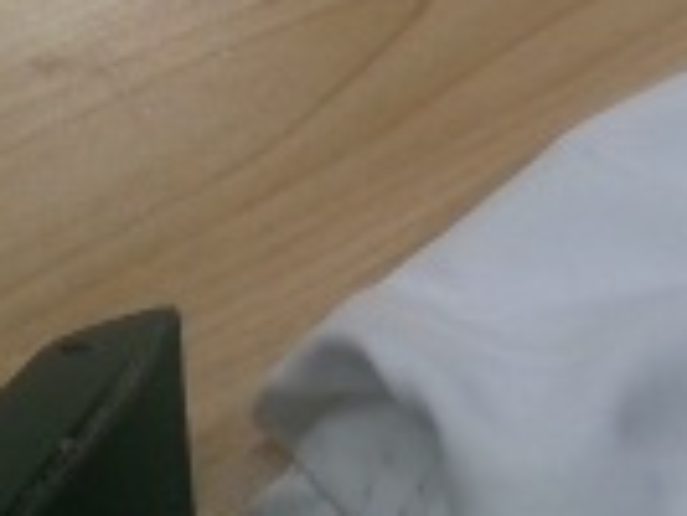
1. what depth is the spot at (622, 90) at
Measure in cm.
roughly 13 cm
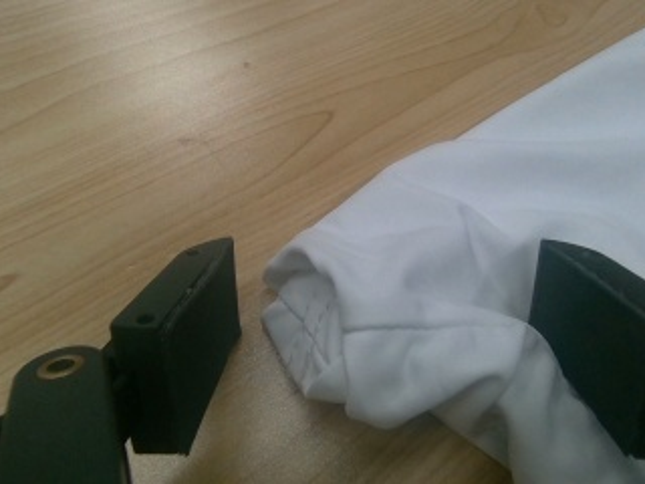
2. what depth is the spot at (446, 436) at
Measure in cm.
roughly 9 cm
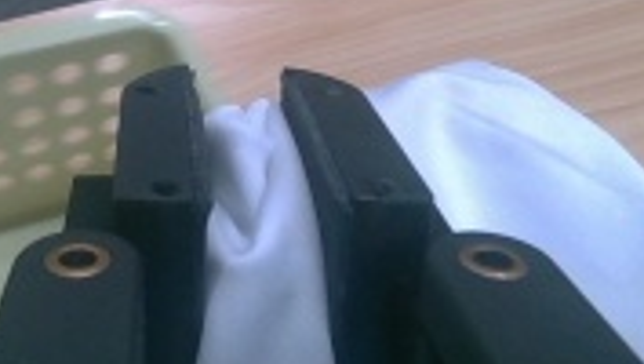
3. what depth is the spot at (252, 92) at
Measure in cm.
roughly 34 cm
